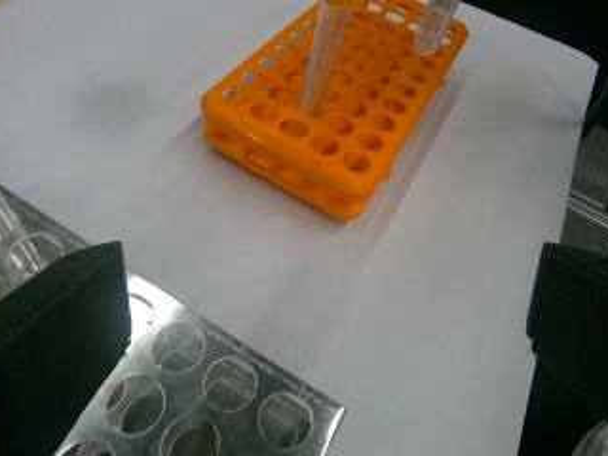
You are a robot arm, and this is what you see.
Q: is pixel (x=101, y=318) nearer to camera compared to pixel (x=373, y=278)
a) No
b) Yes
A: b
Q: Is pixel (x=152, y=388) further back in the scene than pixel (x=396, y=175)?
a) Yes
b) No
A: b
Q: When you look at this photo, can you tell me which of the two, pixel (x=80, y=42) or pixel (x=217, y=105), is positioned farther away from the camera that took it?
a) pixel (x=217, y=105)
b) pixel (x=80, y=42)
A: b
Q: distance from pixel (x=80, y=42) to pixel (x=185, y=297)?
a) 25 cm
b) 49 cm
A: a
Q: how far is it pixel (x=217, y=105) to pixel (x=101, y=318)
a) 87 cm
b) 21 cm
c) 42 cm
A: b
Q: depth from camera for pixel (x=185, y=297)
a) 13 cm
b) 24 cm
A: b
